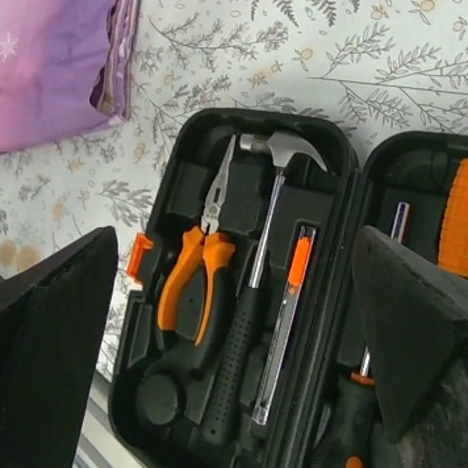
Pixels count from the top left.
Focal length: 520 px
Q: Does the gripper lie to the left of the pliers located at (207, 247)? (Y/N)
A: N
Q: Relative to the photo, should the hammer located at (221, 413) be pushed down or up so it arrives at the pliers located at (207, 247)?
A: up
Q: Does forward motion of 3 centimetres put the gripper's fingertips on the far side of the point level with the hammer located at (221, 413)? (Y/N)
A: Y
